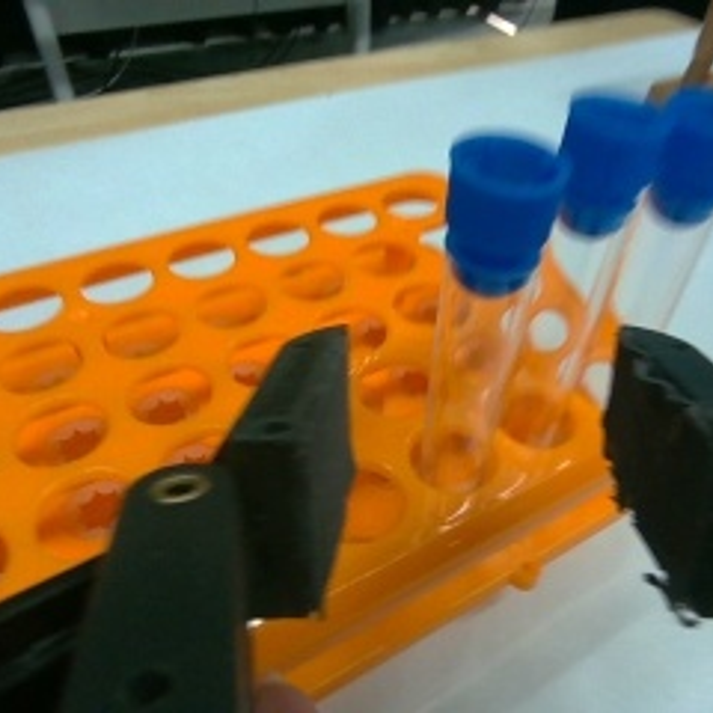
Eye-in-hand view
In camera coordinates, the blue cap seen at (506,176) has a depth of 89 mm.
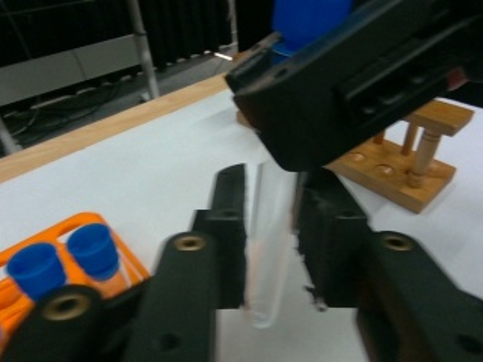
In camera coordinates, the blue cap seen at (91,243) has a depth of 124 mm.
